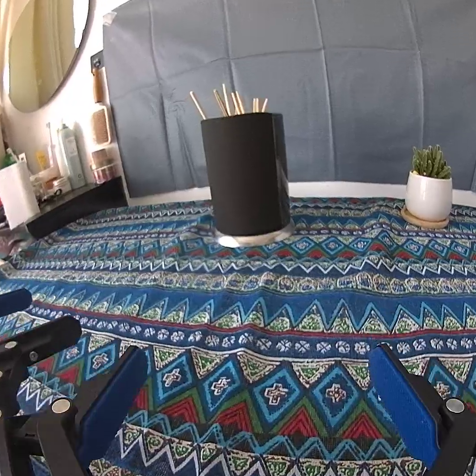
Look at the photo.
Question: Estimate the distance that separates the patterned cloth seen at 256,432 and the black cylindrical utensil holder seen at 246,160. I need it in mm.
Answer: It comes to 278 mm.

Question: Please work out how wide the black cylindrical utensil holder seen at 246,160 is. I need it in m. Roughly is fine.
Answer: I'd say 0.10 m.

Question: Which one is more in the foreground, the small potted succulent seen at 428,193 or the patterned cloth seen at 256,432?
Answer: It's the patterned cloth.

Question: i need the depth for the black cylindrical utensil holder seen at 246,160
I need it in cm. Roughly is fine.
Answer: About 31 cm.

